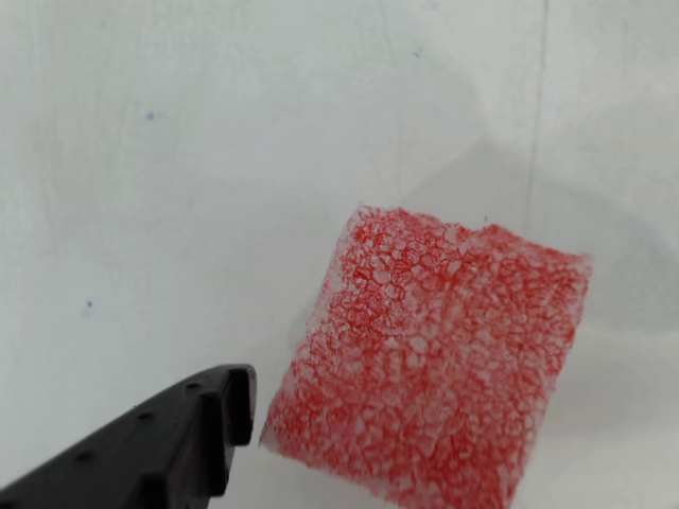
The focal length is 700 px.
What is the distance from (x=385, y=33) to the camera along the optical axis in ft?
0.53

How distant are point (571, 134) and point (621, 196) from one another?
0.02m

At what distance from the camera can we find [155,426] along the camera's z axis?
0.316ft

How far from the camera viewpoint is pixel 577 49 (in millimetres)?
155

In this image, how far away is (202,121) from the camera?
6.61 inches

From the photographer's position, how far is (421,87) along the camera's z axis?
0.529ft

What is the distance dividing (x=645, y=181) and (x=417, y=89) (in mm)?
56

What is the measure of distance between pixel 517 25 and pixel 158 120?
8.9cm

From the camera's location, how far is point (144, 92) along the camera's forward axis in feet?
0.56

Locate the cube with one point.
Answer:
[430, 360]

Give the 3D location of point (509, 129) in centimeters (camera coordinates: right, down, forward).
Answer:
(3.3, -2.8, 15.8)

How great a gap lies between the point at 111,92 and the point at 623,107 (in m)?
0.12

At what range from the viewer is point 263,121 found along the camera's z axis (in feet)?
0.55

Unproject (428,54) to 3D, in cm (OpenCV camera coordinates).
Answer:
(1.5, -4.6, 16.1)

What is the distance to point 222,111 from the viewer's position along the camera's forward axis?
16.8 centimetres
